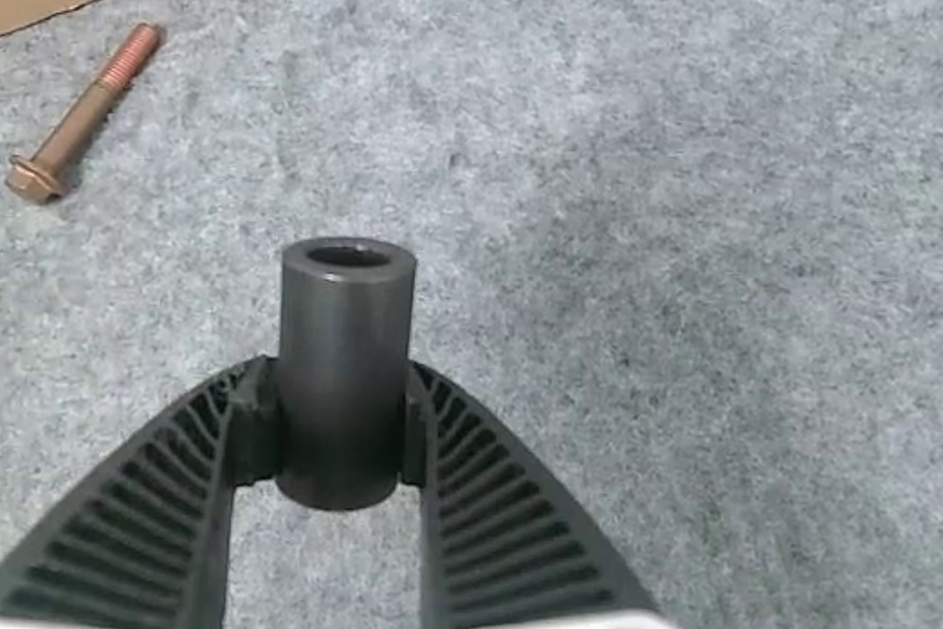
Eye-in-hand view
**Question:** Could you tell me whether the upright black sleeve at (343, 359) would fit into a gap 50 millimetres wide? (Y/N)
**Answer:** Y.

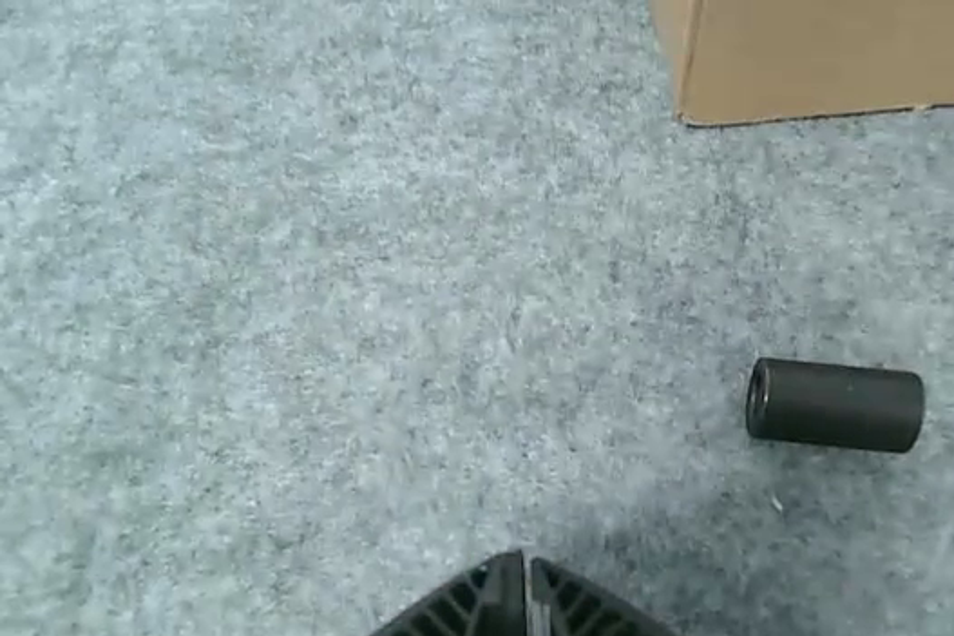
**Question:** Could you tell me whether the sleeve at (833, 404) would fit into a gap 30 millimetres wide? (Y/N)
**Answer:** Y.

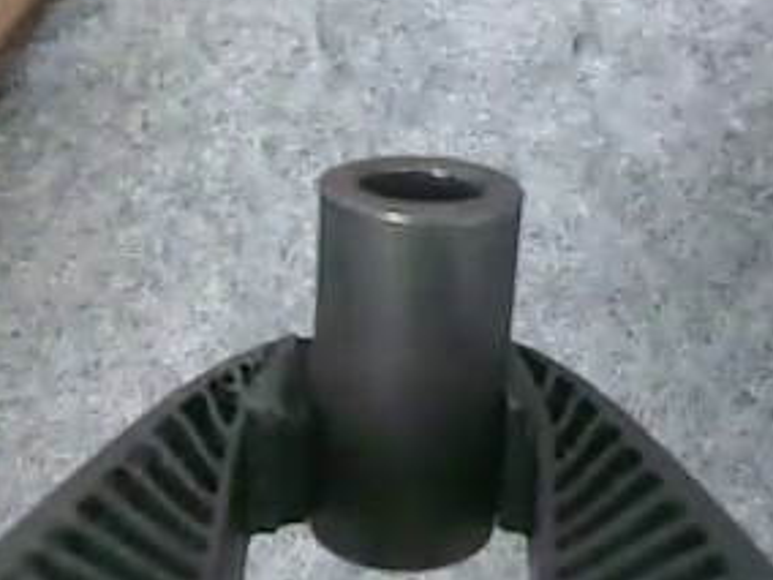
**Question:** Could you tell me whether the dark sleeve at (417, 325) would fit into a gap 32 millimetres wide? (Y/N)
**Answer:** Y.

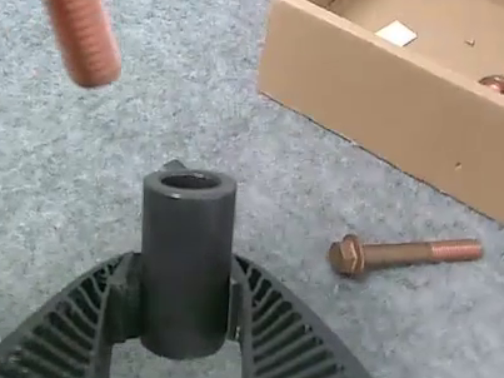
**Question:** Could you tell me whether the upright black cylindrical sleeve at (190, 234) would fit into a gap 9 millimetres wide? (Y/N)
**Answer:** N.

